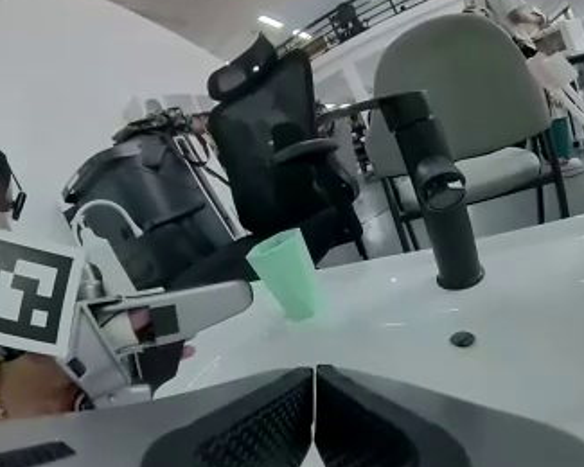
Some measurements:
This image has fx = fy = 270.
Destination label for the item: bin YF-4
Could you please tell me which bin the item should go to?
The item should go to bin YF-4.
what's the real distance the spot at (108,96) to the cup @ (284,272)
2785 mm.
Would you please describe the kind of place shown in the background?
It looks like an indoor workspace or lab with chairs and ceiling lights.
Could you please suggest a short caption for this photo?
Robot gripper at a white table
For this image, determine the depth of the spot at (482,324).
173 mm.
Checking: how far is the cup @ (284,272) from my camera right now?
292 mm.
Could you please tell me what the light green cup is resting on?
The light green cup is on the white table.
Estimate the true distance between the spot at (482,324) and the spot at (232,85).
1141 mm.
